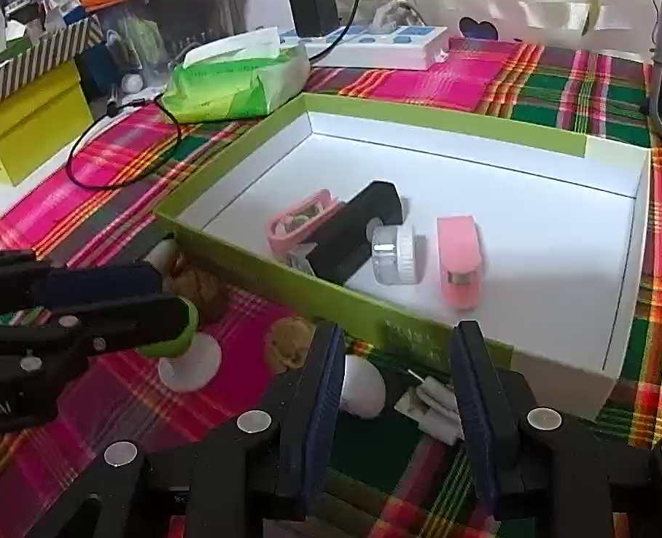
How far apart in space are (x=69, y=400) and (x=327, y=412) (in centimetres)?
18.3

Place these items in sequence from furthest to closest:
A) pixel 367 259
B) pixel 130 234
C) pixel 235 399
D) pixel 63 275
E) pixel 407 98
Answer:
pixel 407 98, pixel 130 234, pixel 367 259, pixel 235 399, pixel 63 275

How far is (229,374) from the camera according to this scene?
0.199 metres

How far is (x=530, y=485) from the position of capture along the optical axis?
66mm

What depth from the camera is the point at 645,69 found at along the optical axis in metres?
0.341

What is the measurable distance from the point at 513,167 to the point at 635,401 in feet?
0.526

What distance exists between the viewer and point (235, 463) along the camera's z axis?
0.235ft

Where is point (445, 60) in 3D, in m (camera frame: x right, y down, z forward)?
(0.114, -0.214, 0.414)

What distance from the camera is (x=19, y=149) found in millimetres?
422

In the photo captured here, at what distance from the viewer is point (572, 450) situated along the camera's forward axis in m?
0.066

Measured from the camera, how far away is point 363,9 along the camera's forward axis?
497 millimetres

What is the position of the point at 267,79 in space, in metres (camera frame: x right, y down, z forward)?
(-0.058, -0.159, 0.358)

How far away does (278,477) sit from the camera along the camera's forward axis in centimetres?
7.3

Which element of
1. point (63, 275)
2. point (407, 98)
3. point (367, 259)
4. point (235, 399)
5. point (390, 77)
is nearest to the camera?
point (63, 275)

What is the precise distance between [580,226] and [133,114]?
1.599ft

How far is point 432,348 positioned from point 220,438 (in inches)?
4.16

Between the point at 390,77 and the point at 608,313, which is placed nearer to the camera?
the point at 608,313

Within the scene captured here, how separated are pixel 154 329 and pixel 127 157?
0.296 metres

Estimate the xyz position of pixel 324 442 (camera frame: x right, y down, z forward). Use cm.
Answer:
(-0.2, 3.5, 8.6)

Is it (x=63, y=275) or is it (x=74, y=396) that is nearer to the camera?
(x=63, y=275)

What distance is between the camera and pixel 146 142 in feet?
1.331

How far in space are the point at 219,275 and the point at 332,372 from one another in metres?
0.151

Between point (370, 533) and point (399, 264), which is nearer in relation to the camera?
point (370, 533)
